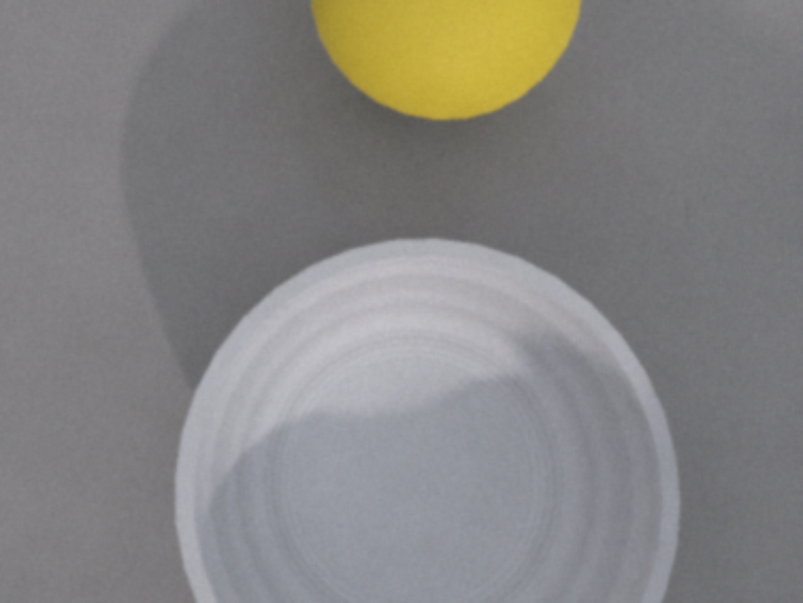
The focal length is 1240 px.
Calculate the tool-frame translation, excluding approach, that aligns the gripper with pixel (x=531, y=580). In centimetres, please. 2.8 right, then 5.9 down
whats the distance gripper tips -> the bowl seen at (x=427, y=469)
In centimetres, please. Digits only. 11.0
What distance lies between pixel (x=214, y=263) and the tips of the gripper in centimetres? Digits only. 12.3
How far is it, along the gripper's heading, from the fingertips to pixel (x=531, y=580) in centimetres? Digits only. 9.3
